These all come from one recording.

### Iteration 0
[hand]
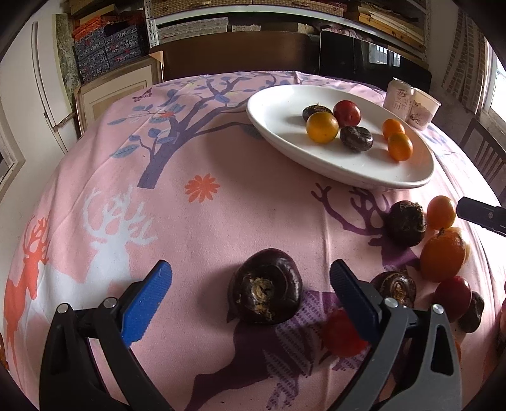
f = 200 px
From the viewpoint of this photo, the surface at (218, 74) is 43 centimeters away.

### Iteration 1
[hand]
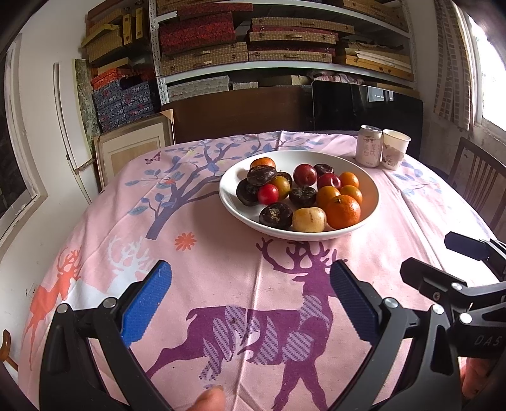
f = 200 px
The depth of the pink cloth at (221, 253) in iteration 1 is 23 centimeters.
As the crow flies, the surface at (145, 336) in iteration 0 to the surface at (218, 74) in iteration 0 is 55 centimeters.
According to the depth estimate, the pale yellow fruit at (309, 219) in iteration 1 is 20 centimeters from the camera.
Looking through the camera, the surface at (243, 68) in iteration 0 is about 87 centimeters away.
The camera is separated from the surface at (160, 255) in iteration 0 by 13 centimeters.
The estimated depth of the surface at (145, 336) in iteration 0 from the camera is 9 centimeters.
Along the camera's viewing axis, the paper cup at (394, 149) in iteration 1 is 34 centimeters out.
